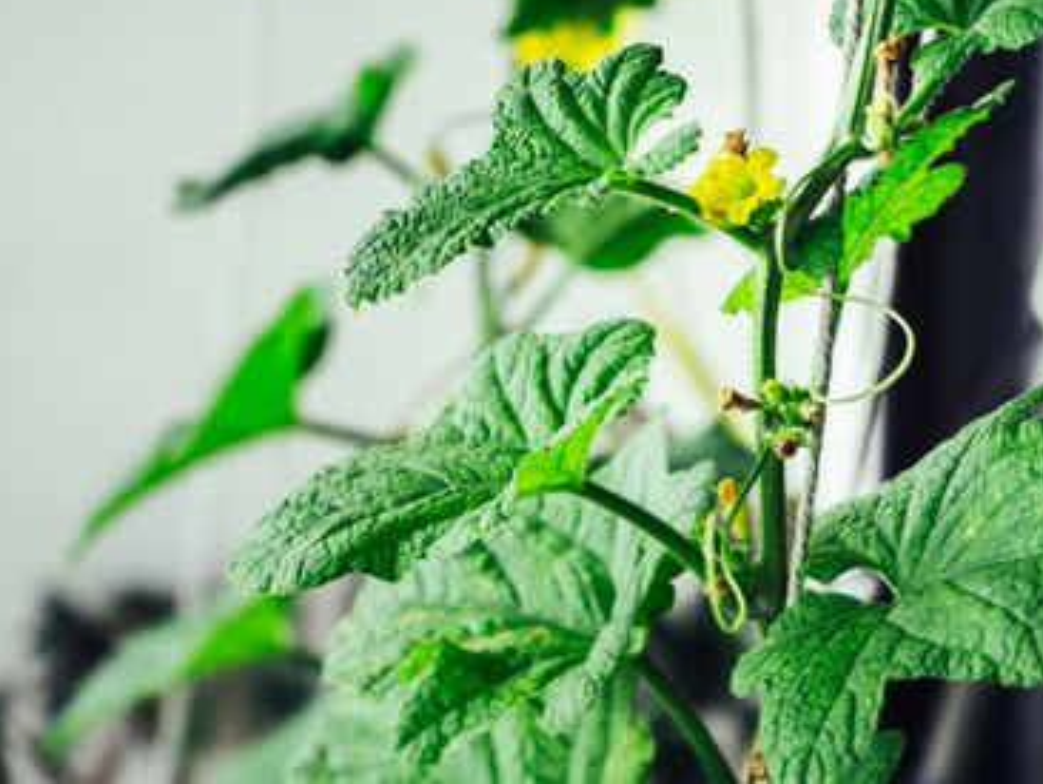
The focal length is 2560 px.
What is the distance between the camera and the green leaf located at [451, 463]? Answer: 0.833 metres.
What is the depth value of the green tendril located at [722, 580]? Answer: 0.836 metres.
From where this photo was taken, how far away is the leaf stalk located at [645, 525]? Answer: 0.829 metres.
